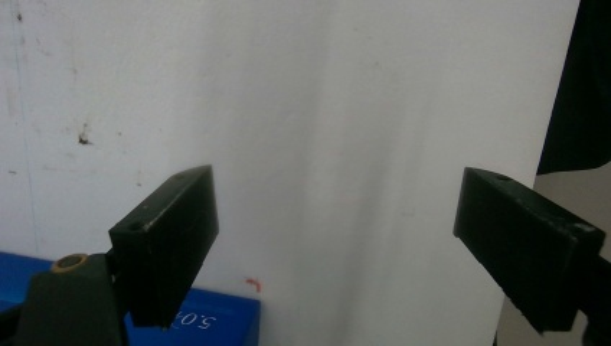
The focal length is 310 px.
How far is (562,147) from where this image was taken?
27.5 cm

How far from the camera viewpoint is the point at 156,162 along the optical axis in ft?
0.61

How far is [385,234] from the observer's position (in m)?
0.18

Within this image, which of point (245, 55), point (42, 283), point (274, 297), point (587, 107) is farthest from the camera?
point (587, 107)

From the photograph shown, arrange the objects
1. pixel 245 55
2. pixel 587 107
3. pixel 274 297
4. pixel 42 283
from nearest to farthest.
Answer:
pixel 42 283, pixel 245 55, pixel 274 297, pixel 587 107

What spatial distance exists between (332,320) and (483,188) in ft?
0.45

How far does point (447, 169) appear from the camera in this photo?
0.17 metres

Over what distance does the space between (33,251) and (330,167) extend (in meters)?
0.21

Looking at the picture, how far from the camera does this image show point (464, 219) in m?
0.10

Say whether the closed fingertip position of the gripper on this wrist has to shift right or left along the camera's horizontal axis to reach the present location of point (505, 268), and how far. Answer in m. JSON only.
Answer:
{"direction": "right", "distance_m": 0.042}

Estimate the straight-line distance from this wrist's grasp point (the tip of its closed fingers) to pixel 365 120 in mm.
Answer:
68

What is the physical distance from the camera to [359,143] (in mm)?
169

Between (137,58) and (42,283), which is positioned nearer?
(42,283)

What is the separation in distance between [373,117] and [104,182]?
0.545 feet

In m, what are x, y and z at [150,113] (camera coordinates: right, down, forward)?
(-0.090, -0.035, 0.180)

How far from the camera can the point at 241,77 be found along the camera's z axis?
170mm

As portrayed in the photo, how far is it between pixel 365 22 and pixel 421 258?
132 millimetres

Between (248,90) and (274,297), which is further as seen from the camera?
(274,297)

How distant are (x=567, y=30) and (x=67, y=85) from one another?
0.27 m

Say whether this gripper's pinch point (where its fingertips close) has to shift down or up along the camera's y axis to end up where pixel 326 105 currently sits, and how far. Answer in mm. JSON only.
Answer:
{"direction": "up", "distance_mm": 43}

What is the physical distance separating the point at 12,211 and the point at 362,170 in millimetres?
228

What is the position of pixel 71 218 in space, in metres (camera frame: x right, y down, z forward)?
(-0.151, 0.029, 0.199)

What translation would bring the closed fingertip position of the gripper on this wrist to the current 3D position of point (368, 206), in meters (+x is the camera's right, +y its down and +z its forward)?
(0.025, 0.011, 0.062)

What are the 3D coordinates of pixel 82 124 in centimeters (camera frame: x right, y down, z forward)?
(-13.4, -2.9, 18.6)

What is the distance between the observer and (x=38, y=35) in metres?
0.18

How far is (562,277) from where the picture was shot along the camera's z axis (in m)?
0.06

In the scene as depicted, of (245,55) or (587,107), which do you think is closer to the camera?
(245,55)
